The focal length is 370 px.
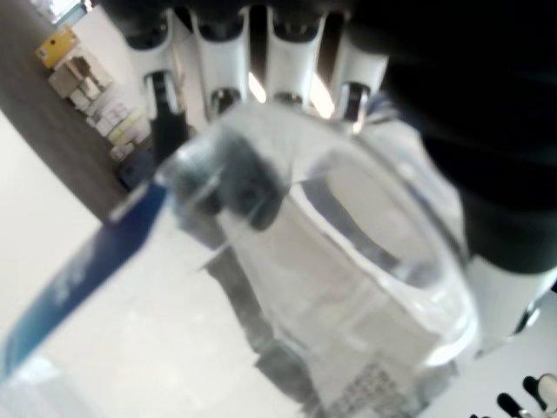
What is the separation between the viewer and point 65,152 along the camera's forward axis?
3.106m

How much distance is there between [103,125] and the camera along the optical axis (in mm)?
5498

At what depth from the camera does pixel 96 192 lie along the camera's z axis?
127.41 inches

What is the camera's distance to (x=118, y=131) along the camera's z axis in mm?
5536

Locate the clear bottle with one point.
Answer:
[348, 288]

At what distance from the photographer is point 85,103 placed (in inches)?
199.92

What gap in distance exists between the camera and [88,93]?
5.068 m
